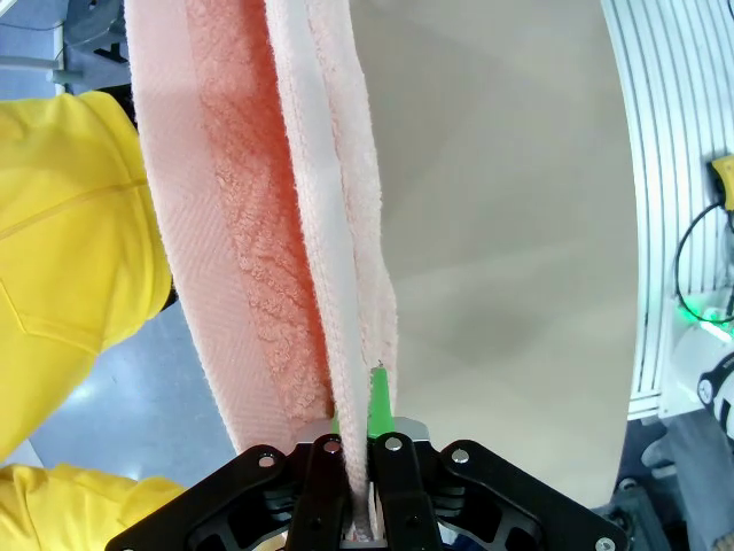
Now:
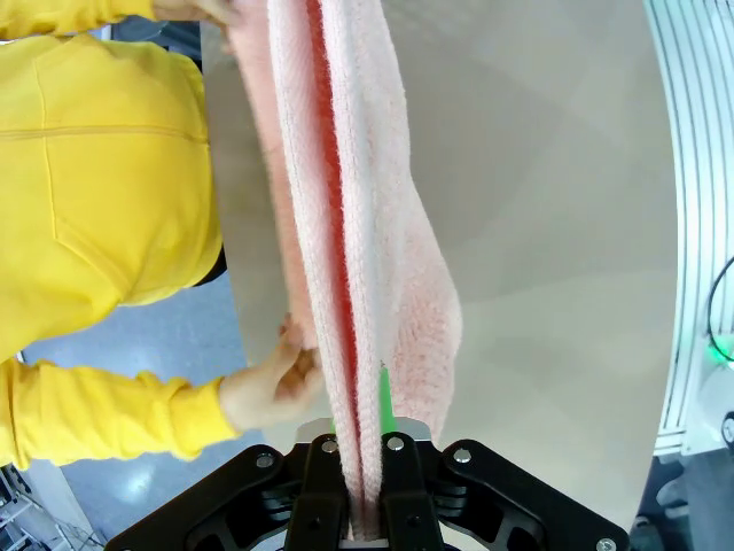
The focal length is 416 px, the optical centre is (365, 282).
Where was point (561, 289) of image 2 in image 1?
[513, 257]
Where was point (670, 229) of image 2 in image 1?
[626, 188]
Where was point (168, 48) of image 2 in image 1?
[113, 45]
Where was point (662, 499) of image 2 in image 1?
[647, 461]
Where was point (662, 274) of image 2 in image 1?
[621, 236]
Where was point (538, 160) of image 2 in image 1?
[479, 124]
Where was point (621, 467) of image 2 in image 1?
[594, 436]
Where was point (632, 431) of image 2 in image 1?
[602, 398]
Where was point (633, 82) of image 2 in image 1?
[578, 38]
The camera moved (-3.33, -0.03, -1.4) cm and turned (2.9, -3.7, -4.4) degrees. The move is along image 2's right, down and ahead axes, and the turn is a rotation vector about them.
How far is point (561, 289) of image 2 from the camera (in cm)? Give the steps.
Match in image 1: (513, 257)
Lens distortion: too large to triangulate
Depth by eye ≈ 46.1 cm
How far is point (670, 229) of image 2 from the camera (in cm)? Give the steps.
Match in image 1: (626, 188)
Lens distortion: too large to triangulate
Depth by eye ≈ 40.8 cm
